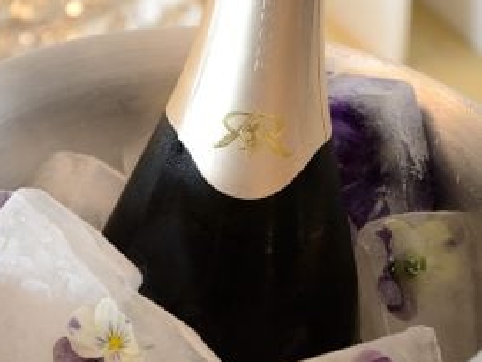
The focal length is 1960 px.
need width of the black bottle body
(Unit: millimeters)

around 82 mm

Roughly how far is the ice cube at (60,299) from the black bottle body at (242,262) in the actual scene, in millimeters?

around 96 mm

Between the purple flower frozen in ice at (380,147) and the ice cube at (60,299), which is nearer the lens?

the ice cube

